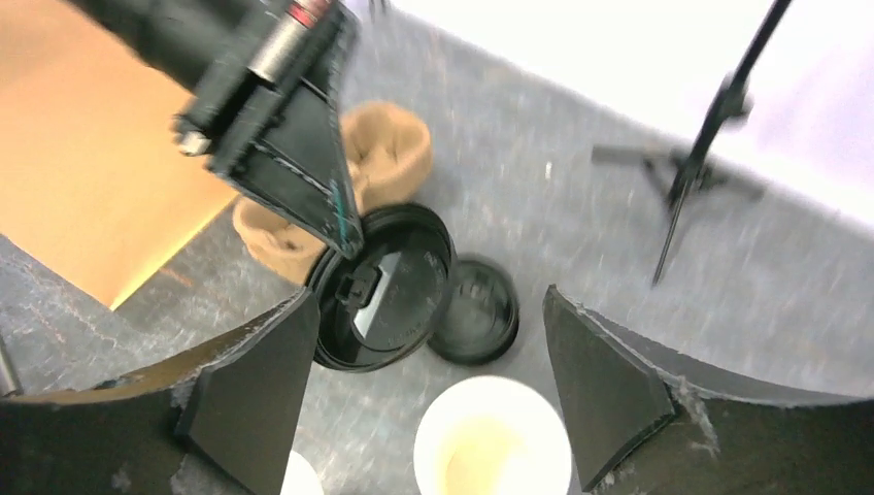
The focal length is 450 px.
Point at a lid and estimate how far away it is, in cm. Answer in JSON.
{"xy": [477, 329], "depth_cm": 41.1}
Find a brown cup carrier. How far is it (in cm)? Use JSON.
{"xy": [387, 136], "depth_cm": 49.9}
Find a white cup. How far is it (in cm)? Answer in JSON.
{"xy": [493, 446], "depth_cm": 25.6}
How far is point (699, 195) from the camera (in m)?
0.50
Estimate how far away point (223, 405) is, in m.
0.08
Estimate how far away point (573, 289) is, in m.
0.44
